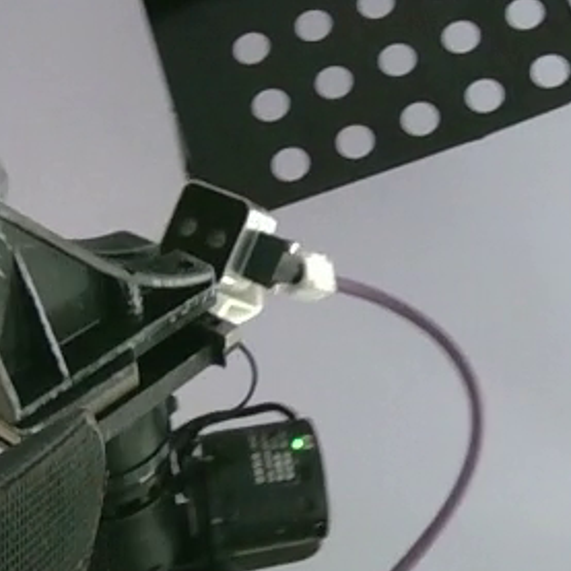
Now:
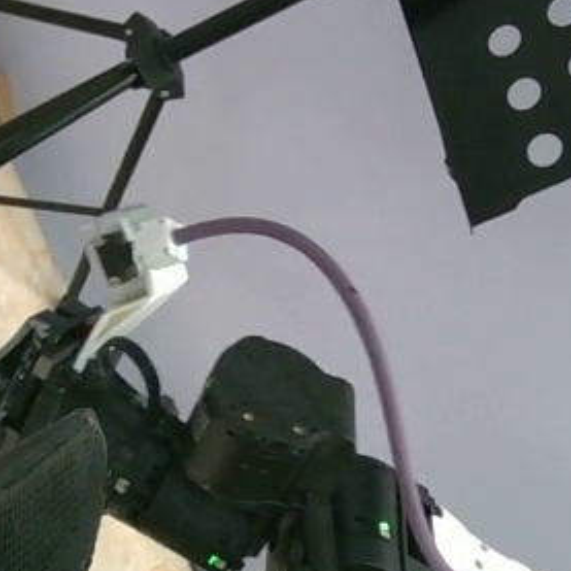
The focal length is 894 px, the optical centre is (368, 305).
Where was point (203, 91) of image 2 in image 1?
out of view
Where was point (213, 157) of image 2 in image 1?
out of view
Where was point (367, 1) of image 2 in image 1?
out of view
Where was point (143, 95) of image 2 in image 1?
out of view
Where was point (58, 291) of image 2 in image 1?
out of view
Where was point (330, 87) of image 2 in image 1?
[44, 74]
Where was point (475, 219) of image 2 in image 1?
hidden
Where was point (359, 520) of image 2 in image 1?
moved
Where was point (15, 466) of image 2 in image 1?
on the gripper
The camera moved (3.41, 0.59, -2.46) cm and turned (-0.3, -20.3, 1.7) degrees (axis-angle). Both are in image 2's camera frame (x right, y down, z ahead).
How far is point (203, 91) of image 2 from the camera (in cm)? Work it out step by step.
In image 1: out of view, so can't triangulate
Estimated depth ≈ 90.1 cm
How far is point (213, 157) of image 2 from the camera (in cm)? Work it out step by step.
In image 1: out of view, so can't triangulate
Estimated depth ≈ 91.2 cm
